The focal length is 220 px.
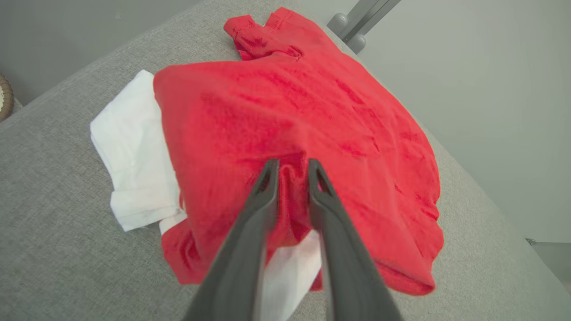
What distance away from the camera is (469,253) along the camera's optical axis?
0.22 meters

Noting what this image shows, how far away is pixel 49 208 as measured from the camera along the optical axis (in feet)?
0.38

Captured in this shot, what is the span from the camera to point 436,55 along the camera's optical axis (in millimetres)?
465

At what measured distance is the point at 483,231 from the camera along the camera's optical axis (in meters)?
0.24

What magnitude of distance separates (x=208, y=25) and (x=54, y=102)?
0.13 m

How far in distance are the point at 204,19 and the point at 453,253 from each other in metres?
0.32

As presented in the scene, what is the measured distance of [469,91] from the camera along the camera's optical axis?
0.48m

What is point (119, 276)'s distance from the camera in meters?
0.12

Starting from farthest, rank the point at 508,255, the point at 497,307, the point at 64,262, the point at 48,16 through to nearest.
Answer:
the point at 48,16
the point at 508,255
the point at 497,307
the point at 64,262

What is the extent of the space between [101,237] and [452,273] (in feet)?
0.93

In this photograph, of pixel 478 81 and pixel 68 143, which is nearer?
pixel 68 143

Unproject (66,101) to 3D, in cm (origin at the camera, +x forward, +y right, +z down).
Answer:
(13.3, -14.0, -3.4)

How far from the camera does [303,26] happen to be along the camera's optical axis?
22.7cm

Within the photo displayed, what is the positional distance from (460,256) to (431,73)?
445mm

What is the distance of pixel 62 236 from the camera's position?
11.3 centimetres

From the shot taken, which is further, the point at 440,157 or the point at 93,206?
the point at 440,157

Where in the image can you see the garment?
(290,102)

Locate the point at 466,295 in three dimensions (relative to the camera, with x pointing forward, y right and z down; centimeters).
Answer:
(20.0, 17.6, 13.8)
